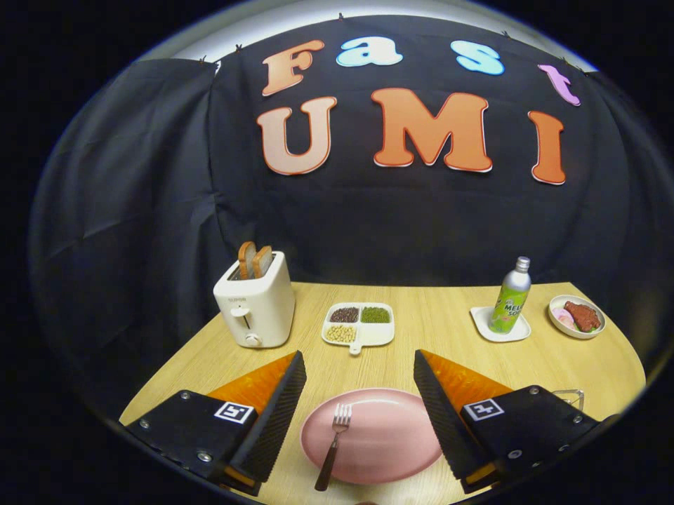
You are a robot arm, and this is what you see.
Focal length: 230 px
From the lens, the white toaster @ (255, 301) is about 15.6 inches away.
In this photo, of the spot at (366, 229) and the white divided dish @ (359, 325), the one closer to the camera is the white divided dish @ (359, 325).
The range from the camera to the green bottle @ (510, 297) is 13.8 inches.
The z-distance from the camera to the bench @ (438, 337) is 17.1 inches.
Of the spot at (376, 404) and the spot at (320, 351), nearest the camera position is the spot at (376, 404).
The spot at (222, 205) appears at a camera distance of 32.0 inches.
Along the camera's viewing axis, the small white square tray @ (518, 331) is 14.5 inches out.
The spot at (222, 393) appears at a camera distance of 3.3 inches.
